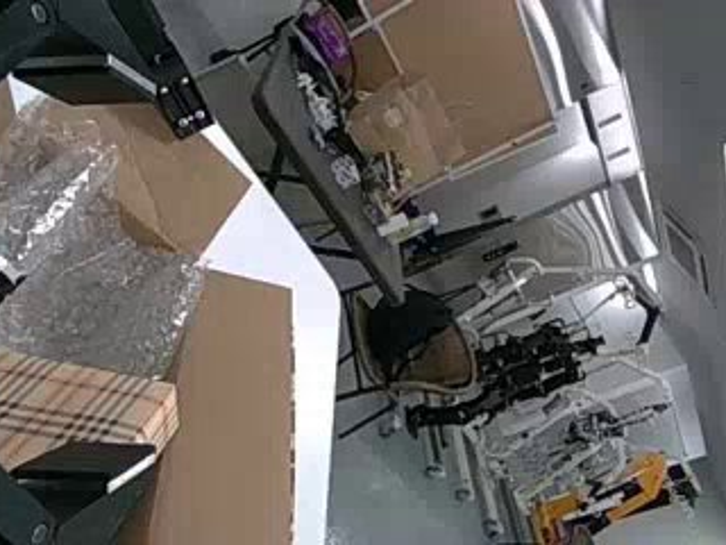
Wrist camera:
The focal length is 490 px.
what's the real distance point x=382, y=375 to point x=389, y=298
I need it in feet. Just the number. -> 2.3
What's the depth of point x=400, y=53 in this frame? I need it in feet. Just the number. -> 10.7
How far from point x=400, y=303 is point x=454, y=443? I need it in feet. Just the number. -> 9.2
Along the viewing direction, how far away is point x=454, y=443? I need it in feet. Just the number. -> 13.1
In this image, is point x=352, y=459 over 4 feet away from the camera? Yes or no? -> yes
